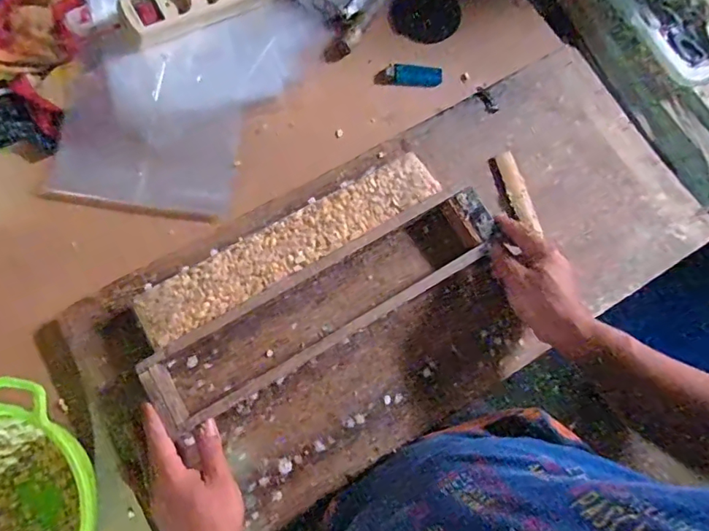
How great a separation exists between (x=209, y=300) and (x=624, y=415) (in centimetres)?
41.7

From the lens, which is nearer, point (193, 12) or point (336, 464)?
point (336, 464)

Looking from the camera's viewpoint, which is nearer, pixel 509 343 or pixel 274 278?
pixel 274 278

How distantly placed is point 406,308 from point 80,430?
1.295 ft

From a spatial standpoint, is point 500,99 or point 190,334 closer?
point 190,334

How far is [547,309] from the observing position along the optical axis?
19.37 inches

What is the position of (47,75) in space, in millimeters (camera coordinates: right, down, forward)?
(-399, -247, 568)

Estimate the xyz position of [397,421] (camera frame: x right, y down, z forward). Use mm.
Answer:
(45, 173, 539)

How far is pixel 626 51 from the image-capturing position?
0.74m

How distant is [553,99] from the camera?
662 mm

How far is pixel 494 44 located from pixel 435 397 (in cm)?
49.9

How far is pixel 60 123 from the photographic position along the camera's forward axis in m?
0.57

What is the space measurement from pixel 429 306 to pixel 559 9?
1.796 ft

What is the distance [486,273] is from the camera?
58.2 cm

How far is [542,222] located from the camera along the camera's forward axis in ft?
2.06

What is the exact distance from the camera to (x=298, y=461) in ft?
1.68

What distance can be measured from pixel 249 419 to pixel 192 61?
0.46 meters

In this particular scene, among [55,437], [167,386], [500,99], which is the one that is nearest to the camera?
[55,437]

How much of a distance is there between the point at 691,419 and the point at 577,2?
63.3 cm

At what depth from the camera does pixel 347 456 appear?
0.52 meters

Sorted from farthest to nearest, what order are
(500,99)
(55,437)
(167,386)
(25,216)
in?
(500,99) → (25,216) → (167,386) → (55,437)

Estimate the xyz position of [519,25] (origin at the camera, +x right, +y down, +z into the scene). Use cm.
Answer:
(23.5, -34.7, 69.7)

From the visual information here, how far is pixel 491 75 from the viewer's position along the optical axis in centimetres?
67.9
